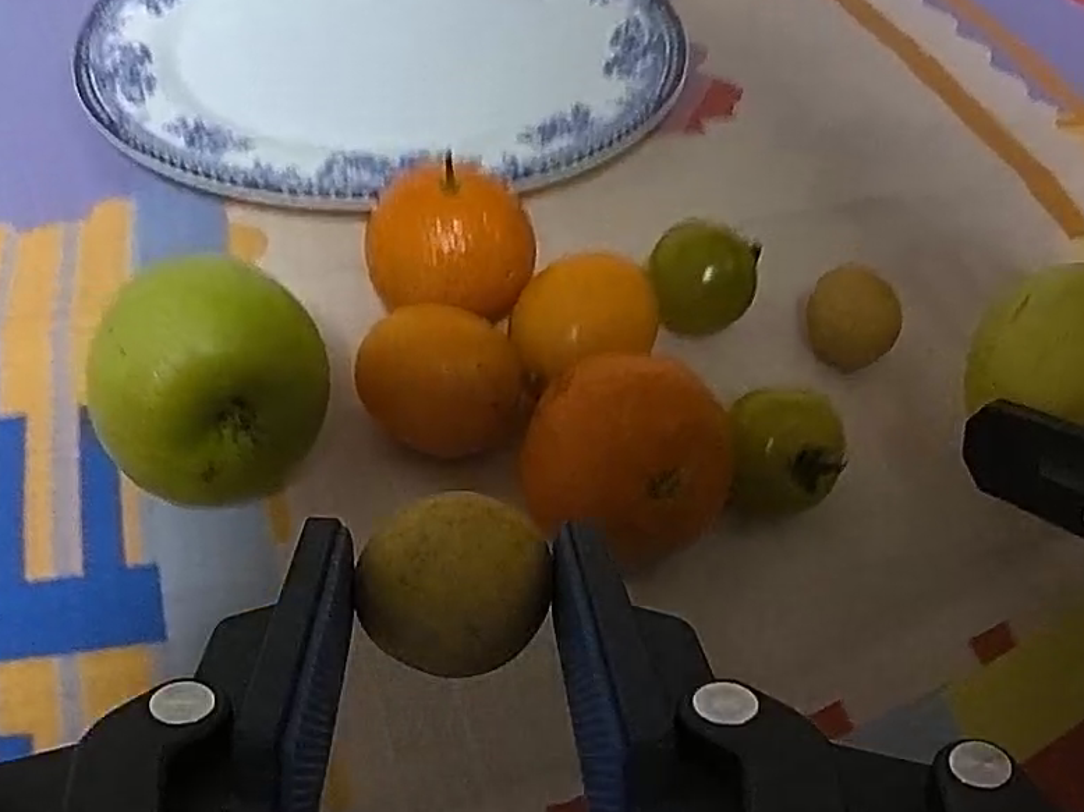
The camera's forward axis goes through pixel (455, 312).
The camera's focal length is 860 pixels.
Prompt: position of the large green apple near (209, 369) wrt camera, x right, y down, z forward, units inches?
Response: (-1.7, 0.3, 5.8)

